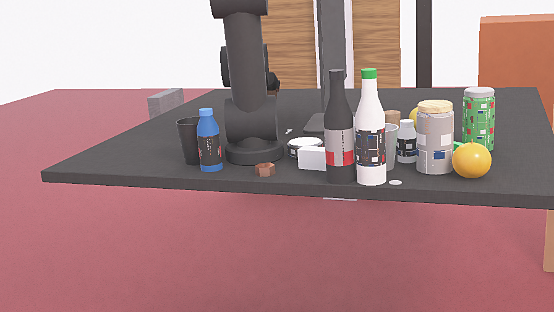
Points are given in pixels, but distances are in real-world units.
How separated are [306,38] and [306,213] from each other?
0.852m

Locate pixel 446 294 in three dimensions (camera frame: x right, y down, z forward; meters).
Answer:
(0.593, 0.487, 2.110)

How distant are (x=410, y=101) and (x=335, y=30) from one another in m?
0.437

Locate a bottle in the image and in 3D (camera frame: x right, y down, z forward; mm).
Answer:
(339, 133), at (124, -45, 1205)

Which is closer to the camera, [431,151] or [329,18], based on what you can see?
[431,151]

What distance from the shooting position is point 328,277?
228.8cm

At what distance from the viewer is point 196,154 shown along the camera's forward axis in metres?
1.422

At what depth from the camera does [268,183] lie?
1.286m

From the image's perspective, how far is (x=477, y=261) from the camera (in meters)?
2.329

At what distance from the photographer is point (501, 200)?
3.733 ft

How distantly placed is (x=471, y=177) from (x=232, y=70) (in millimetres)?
562

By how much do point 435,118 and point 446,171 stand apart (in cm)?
11.6

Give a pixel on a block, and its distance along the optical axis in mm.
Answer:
(311, 158), 1331 mm

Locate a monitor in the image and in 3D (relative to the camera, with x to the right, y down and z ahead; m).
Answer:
[328,54], at (0.131, -0.257, 1.520)

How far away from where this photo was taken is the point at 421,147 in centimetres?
123.8

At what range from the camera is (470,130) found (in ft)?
4.453

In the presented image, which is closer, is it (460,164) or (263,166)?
(460,164)

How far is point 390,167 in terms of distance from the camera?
1299mm

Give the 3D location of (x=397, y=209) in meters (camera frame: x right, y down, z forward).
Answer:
(0.576, 0.256, 2.882)

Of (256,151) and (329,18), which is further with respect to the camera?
(329,18)
